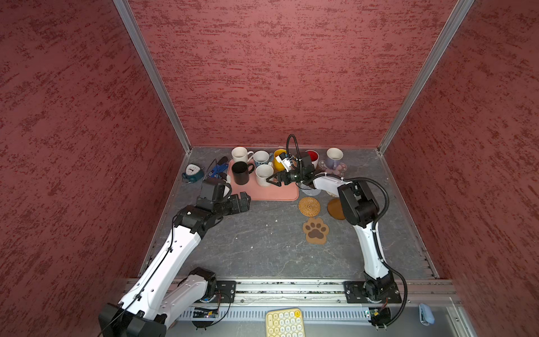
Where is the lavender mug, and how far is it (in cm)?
(334, 156), 113.3 cm
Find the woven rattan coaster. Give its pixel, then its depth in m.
(309, 206), 0.984 m
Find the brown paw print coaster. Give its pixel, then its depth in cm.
(316, 231), 91.2 cm
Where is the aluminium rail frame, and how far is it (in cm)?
(235, 303), 74.5 cm
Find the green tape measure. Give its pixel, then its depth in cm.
(193, 173), 106.3 cm
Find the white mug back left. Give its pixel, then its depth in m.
(239, 153), 1.114 m
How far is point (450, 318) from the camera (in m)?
0.716
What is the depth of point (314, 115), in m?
1.087
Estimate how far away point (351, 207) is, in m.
0.606
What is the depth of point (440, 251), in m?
0.828
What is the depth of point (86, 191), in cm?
60.9
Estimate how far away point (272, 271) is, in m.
0.809
